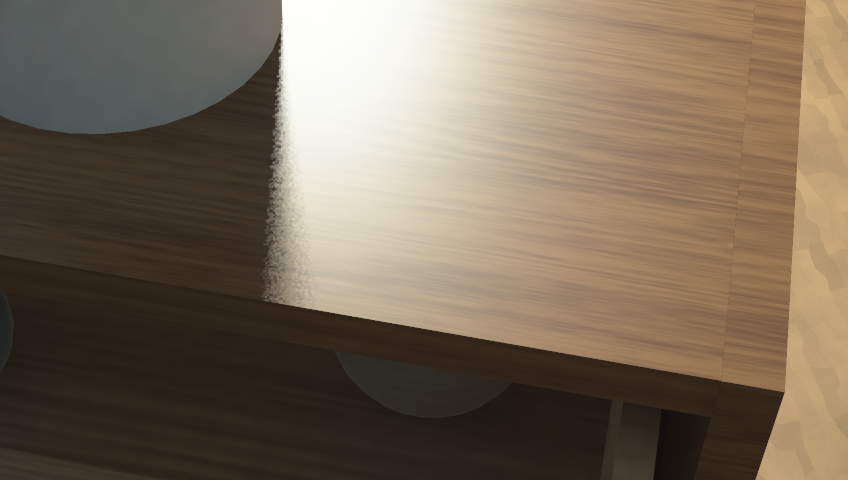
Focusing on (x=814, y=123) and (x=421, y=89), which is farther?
(x=814, y=123)

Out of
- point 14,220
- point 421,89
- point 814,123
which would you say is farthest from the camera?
point 814,123

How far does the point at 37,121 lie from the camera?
0.313 m

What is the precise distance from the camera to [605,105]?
1.062 ft

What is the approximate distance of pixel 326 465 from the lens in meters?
0.403

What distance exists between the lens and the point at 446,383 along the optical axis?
0.381 m

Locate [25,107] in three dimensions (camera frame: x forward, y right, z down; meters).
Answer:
(0.311, -0.082, -0.027)

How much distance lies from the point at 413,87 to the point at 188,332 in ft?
0.452

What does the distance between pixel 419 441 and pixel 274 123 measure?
124 mm

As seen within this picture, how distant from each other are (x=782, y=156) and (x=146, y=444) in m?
0.189

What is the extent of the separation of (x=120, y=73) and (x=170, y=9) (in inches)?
0.69

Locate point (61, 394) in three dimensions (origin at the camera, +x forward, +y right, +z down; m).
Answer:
(0.416, -0.100, 0.043)

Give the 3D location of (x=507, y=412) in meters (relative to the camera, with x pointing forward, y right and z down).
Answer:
(0.416, 0.023, 0.047)

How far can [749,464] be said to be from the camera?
11.45 inches

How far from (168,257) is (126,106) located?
3.7 centimetres

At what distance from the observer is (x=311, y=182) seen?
1.004 feet

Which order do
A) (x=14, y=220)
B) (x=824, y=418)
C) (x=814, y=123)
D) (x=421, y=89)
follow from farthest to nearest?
(x=814, y=123), (x=824, y=418), (x=421, y=89), (x=14, y=220)

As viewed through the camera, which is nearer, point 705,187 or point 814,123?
point 705,187

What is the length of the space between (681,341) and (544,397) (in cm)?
14.2

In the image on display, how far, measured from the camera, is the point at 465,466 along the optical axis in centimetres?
40.4

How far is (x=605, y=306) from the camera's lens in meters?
0.286

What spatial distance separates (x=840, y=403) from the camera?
0.743 metres
